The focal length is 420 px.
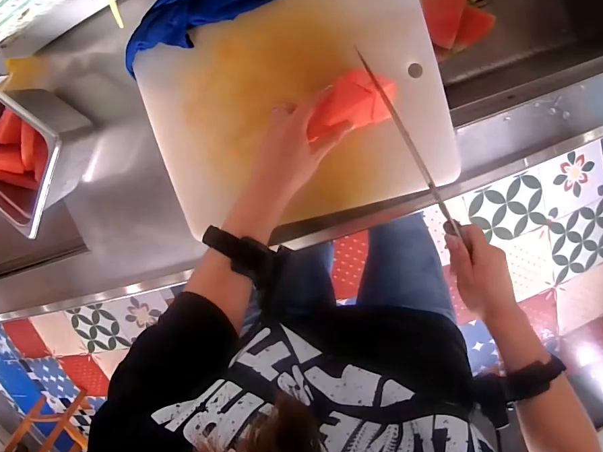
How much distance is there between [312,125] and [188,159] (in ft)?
0.62

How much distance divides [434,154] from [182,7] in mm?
374

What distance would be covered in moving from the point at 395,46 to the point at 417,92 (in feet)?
0.21

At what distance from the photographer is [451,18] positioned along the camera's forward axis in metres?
0.66

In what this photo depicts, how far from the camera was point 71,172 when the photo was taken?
0.53 meters

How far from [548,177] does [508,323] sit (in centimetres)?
119.6

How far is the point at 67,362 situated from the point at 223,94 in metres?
2.21

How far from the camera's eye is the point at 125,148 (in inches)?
24.95

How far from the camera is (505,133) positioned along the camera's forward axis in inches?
19.51

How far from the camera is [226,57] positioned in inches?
18.83

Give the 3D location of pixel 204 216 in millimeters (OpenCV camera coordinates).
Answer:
(-135, -12, 568)

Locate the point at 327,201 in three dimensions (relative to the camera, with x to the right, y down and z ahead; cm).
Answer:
(3.2, -3.1, 51.5)

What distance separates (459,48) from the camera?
686 mm

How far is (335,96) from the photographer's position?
449 millimetres

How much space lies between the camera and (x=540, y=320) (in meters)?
1.60

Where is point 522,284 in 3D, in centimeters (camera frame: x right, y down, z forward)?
(91.2, 27.2, 154.3)

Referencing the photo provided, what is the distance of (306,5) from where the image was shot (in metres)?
0.45
